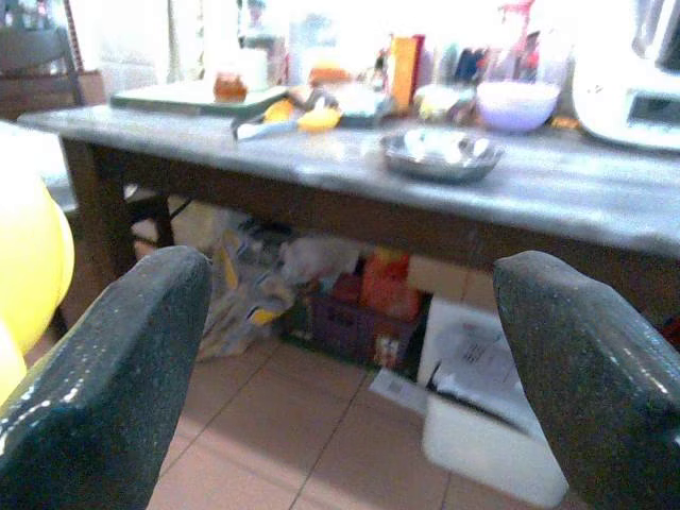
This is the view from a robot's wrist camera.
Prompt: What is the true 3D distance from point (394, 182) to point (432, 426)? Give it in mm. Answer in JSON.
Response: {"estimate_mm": 621}

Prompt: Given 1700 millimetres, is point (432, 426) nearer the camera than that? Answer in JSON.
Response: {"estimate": true}

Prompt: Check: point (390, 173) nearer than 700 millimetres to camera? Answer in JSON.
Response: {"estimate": true}

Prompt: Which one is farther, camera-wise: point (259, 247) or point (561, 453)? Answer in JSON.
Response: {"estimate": "point (259, 247)"}

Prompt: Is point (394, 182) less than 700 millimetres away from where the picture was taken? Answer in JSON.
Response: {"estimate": true}

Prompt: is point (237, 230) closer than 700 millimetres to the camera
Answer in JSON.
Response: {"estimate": false}

